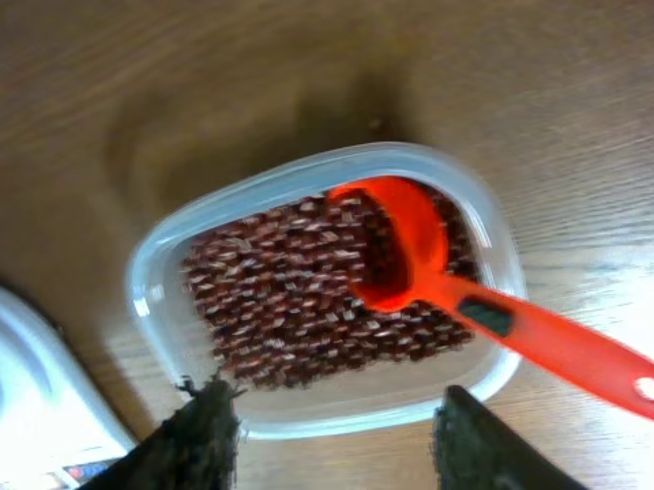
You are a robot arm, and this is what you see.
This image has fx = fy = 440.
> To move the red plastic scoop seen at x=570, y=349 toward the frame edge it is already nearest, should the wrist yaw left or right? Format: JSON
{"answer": "left"}
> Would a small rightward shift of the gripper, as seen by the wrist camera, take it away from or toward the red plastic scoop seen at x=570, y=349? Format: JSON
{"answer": "toward"}
